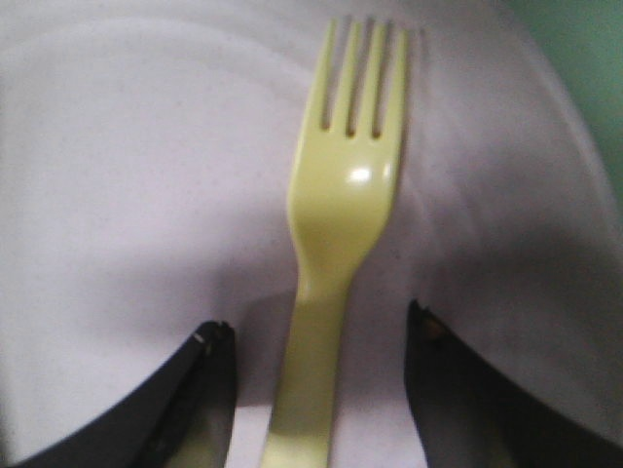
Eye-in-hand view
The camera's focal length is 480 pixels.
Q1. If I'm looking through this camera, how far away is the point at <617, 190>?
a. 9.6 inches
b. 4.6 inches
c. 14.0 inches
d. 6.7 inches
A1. b

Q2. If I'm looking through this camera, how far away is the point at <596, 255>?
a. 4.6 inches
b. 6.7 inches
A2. a

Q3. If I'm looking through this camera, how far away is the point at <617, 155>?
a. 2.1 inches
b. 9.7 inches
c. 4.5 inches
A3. c

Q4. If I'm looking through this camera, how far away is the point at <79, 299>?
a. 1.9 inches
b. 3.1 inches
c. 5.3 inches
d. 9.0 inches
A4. c

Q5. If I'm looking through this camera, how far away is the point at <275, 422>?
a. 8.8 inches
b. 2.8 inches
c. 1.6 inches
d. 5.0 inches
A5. d

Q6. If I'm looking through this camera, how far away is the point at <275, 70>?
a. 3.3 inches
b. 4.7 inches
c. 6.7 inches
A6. b

